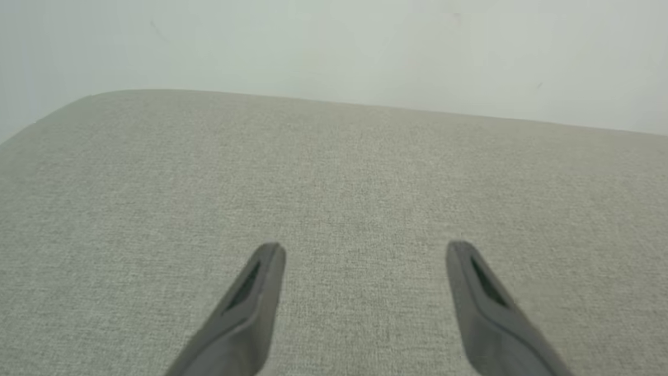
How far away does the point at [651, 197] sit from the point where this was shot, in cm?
Around 30.4 centimeters.
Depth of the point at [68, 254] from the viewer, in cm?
Around 23.0 centimeters.
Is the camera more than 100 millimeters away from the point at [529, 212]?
Yes.
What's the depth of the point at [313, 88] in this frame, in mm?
Around 649 millimeters.
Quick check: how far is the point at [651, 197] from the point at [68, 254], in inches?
Around 16.2 inches.
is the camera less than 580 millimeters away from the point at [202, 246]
Yes.
